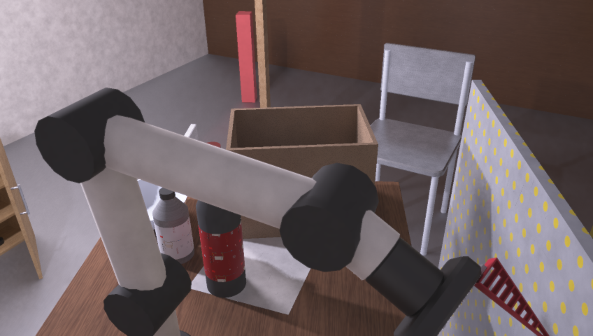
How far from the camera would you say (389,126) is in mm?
2457

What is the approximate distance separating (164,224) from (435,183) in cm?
143.9

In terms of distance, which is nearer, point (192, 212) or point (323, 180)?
point (323, 180)

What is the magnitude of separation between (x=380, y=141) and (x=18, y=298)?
5.705ft

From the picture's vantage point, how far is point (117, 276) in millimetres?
661

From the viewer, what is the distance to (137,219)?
24.52 inches

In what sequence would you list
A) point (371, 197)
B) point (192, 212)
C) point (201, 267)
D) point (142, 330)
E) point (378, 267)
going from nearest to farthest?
point (378, 267) < point (371, 197) < point (142, 330) < point (201, 267) < point (192, 212)

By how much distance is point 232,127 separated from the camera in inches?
41.14

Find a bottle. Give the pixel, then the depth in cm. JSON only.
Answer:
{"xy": [222, 248], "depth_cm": 86.0}

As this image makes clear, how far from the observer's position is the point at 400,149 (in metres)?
2.25

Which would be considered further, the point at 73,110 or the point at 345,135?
the point at 345,135

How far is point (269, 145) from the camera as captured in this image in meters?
1.17

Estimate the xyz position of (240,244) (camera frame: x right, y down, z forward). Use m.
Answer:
(-0.100, 0.138, 0.887)

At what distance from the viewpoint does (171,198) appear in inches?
37.18

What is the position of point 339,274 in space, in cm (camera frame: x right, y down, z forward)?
(8.5, 21.0, 97.2)

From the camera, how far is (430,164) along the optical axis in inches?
83.87

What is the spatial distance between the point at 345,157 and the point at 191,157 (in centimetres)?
49.2

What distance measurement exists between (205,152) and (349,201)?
0.549ft
